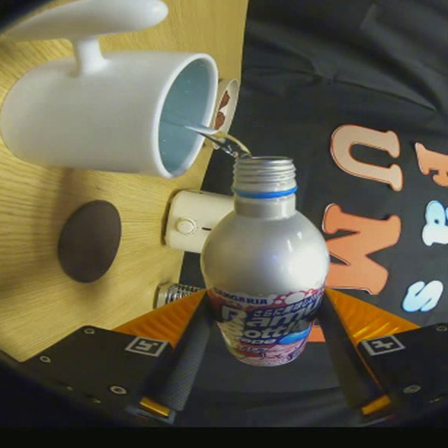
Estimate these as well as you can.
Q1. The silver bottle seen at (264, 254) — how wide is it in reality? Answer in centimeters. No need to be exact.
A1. 6 centimeters

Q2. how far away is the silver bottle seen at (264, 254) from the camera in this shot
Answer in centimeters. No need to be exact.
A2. 10 centimeters

